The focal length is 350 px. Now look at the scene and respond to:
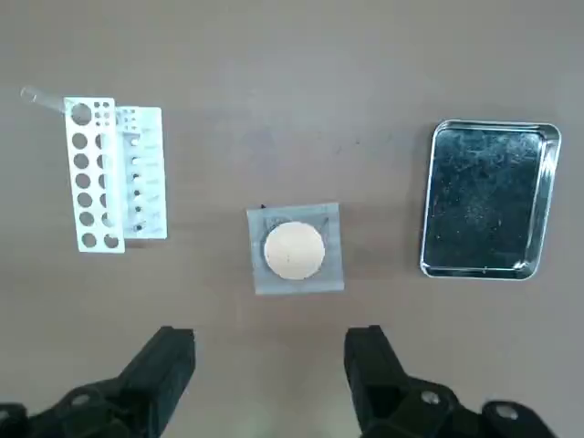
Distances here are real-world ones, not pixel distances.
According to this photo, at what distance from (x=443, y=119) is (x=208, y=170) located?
0.395m

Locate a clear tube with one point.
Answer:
(42, 99)

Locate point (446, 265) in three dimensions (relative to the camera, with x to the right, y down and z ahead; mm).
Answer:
(266, 74, 617)

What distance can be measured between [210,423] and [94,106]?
604mm

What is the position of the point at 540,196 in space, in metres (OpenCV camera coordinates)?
(0.412, -0.044, 0.586)

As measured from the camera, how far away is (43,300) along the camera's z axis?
64.2cm

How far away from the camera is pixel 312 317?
64.2 cm

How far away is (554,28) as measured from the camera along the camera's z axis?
0.543 meters

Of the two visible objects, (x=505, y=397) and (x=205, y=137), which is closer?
(x=205, y=137)

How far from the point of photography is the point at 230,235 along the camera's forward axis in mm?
614

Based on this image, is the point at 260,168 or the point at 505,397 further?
the point at 505,397

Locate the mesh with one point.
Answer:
(318, 213)

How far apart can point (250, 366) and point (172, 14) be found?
61.8 cm

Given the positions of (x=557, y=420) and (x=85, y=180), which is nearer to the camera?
(x=85, y=180)

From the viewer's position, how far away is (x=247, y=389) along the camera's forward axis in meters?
0.672

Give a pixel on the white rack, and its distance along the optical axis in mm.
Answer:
[85, 186], 506 mm

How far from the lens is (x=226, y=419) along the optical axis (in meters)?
0.686

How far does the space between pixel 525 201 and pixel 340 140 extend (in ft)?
1.084

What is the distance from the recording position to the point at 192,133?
0.582m

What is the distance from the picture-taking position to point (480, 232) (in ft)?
1.987
